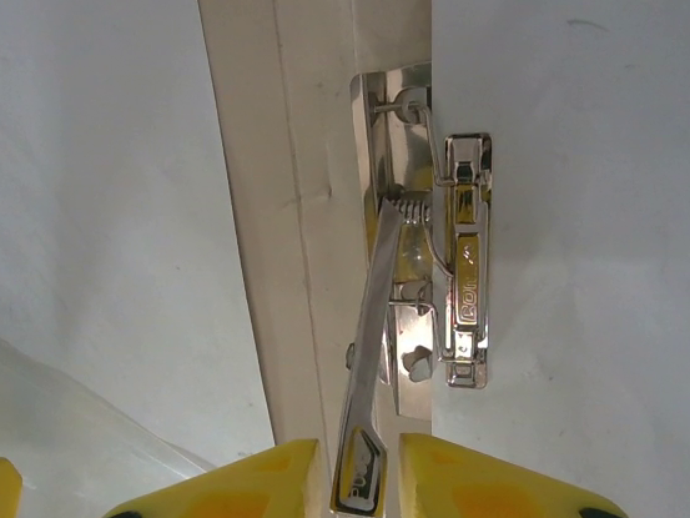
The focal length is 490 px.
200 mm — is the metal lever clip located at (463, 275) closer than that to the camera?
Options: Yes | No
Yes
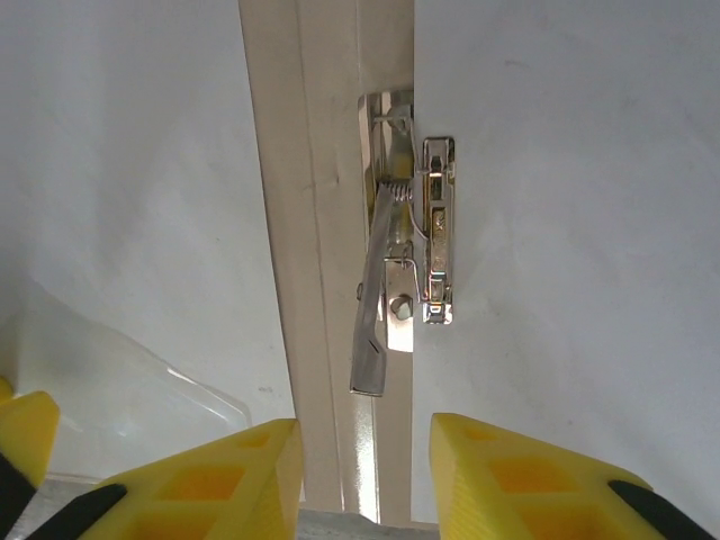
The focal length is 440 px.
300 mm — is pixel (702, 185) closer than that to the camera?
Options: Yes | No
Yes
